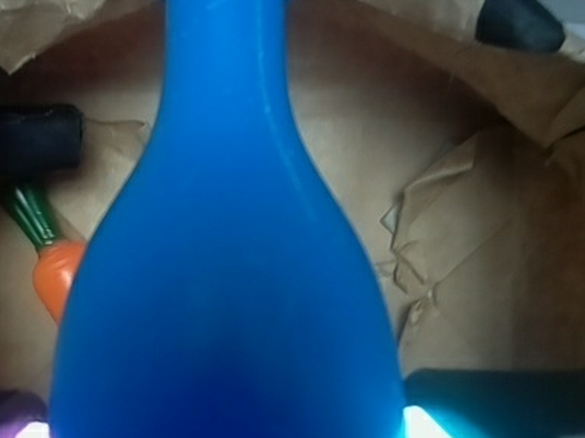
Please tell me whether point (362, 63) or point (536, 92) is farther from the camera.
point (362, 63)
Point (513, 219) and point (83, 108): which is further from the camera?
point (513, 219)
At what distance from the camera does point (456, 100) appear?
23.2 centimetres
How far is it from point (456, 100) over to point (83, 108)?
15.8 centimetres
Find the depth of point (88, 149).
20.5 centimetres
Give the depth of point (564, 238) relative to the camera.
22.4 centimetres
